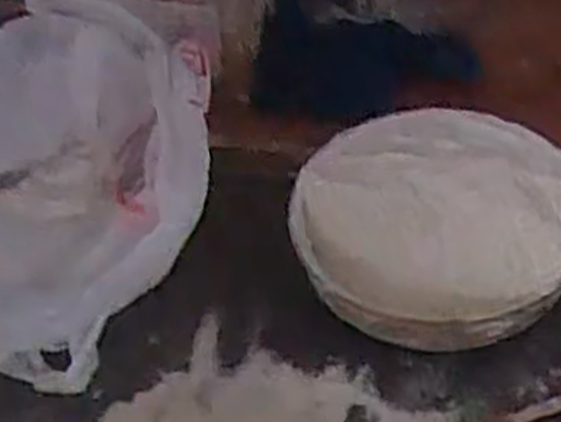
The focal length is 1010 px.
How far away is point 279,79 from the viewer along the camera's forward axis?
2.589 feet

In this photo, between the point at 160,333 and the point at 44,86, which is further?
the point at 44,86

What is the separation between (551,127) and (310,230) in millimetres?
196

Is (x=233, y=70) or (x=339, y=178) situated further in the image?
(x=233, y=70)

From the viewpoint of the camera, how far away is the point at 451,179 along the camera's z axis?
2.130ft

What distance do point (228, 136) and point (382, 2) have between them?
21.9 centimetres

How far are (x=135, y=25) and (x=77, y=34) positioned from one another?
0.041 m

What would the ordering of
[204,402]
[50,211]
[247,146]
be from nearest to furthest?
[204,402]
[50,211]
[247,146]

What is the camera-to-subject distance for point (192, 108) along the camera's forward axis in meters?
0.660

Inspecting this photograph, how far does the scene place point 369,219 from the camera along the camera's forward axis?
2.093 ft

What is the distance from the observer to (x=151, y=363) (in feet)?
2.130

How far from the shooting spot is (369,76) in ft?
2.655

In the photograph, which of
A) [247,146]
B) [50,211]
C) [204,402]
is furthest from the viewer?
[247,146]

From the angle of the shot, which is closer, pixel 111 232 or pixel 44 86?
pixel 111 232

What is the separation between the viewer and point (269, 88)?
0.791 metres

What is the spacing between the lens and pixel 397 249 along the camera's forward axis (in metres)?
0.624

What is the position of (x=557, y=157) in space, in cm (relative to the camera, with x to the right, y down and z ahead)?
(18.7, -3.6, 67.4)

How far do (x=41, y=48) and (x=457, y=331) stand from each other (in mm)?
354

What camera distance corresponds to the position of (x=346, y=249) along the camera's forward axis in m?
0.626

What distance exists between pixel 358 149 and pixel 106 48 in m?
0.199

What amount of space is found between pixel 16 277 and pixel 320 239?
7.54 inches

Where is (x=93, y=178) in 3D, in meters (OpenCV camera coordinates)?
(-0.132, -0.024, 0.730)

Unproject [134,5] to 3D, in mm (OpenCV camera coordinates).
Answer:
(-103, -146, 718)
